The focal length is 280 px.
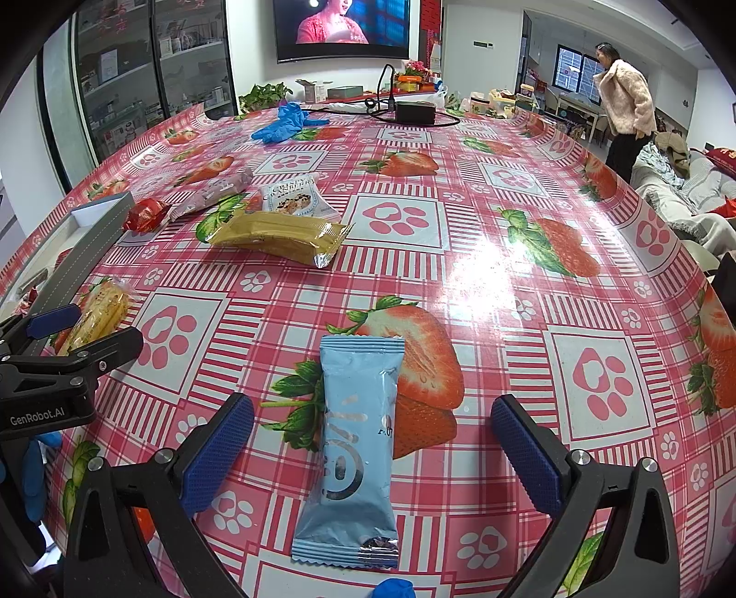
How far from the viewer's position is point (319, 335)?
133 mm

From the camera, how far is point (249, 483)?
0.09 metres

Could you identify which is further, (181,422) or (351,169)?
(351,169)

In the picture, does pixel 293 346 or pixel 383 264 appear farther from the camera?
pixel 383 264

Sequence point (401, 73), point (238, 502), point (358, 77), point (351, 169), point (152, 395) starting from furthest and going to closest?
point (401, 73), point (358, 77), point (351, 169), point (152, 395), point (238, 502)

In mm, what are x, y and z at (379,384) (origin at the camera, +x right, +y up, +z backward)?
(3, -26, -103)

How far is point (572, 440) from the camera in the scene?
0.312 ft

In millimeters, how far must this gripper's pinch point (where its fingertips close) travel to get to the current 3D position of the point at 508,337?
72

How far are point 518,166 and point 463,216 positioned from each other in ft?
0.59

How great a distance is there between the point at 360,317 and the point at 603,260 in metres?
0.20

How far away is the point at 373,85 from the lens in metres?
2.21

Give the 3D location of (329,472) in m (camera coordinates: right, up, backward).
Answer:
(-0.014, -0.051, -0.081)

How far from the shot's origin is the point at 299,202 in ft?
0.60

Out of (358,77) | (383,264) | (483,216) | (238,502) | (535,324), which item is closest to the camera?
(238,502)

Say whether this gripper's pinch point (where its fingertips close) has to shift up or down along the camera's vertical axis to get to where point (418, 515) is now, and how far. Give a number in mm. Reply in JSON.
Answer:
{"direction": "down", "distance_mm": 36}

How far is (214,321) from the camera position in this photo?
5.41 inches

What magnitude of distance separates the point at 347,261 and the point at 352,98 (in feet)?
8.32

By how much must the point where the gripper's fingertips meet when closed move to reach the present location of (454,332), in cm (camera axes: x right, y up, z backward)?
(3.9, 2.8, -0.4)

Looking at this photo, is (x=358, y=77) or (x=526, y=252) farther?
(x=358, y=77)

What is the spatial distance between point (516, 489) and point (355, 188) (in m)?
0.23

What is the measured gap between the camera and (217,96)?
112.1cm

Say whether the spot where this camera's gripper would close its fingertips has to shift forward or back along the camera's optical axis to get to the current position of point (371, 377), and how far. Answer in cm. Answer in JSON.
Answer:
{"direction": "back", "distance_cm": 2.4}

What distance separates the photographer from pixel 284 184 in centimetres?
19.5

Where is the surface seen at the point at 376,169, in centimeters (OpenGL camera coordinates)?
(0.5, 14.3, -25.3)

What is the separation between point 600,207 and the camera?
212 mm

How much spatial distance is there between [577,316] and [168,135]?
746 mm

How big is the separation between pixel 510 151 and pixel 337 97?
228.1 centimetres
